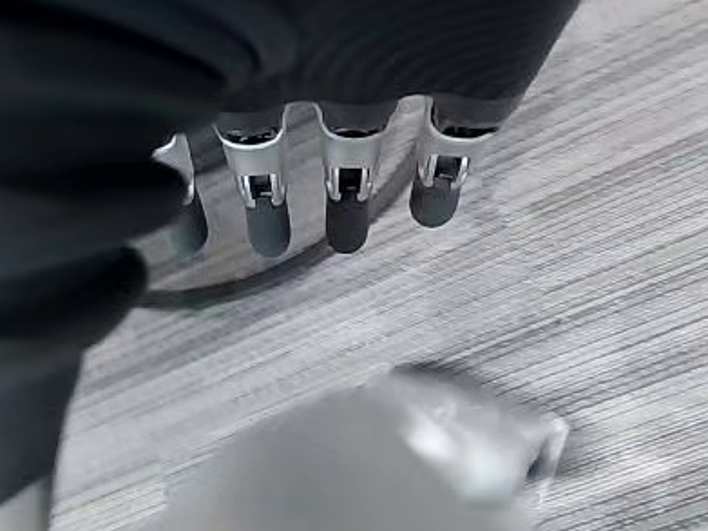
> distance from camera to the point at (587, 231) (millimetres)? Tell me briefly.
Close to 556 millimeters.
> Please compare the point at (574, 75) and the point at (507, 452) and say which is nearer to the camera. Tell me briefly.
Going with the point at (507, 452).
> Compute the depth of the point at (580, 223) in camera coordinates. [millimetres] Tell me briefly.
Roughly 558 millimeters.
